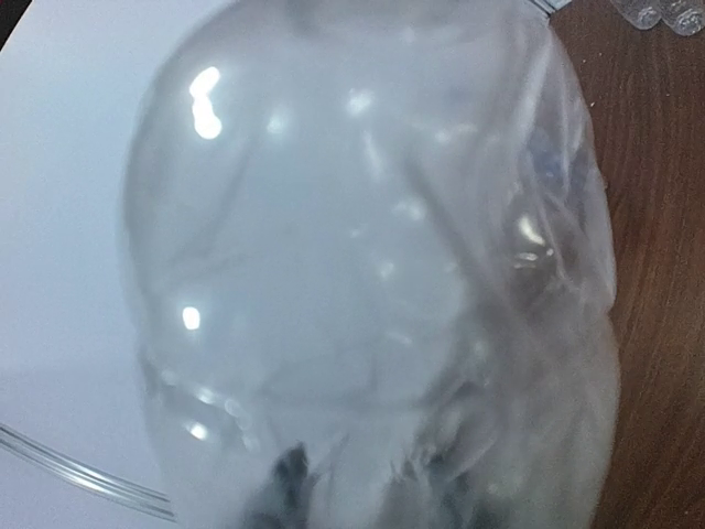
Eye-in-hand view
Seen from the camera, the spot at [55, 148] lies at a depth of 16.1 in.
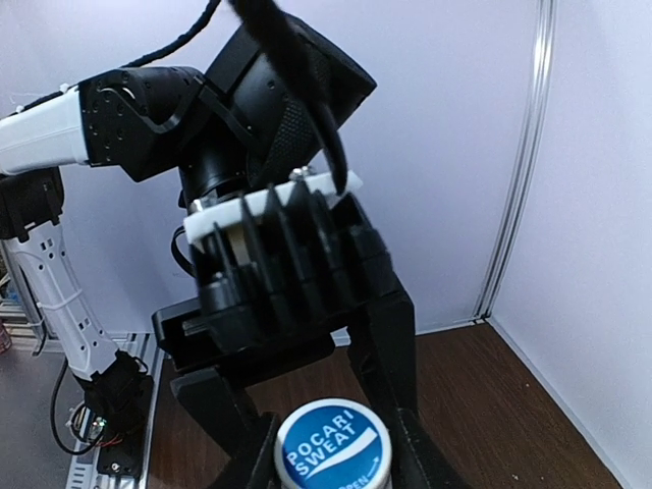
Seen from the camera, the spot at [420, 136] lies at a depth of 22.1 in.
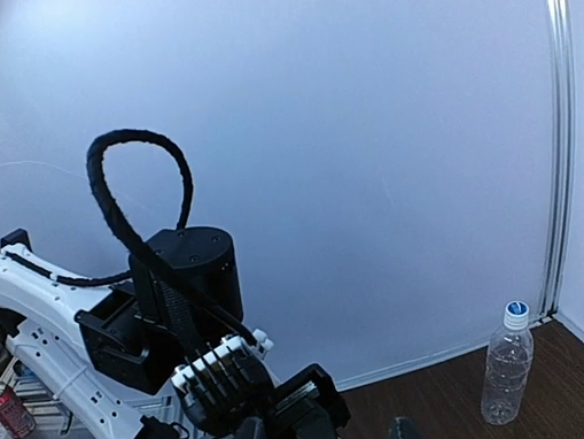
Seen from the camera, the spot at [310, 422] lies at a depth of 6.9 in.
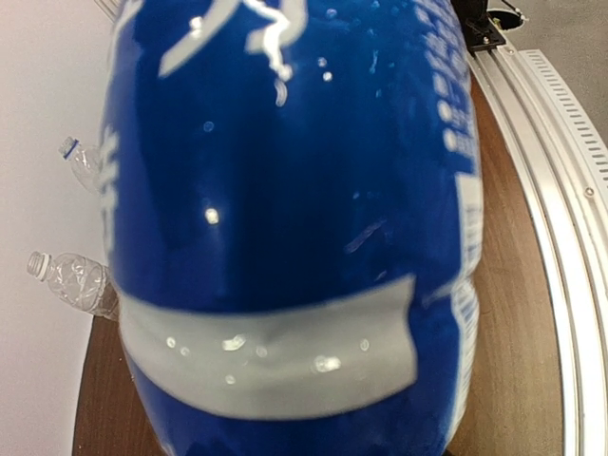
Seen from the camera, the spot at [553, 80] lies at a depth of 12.7 in.
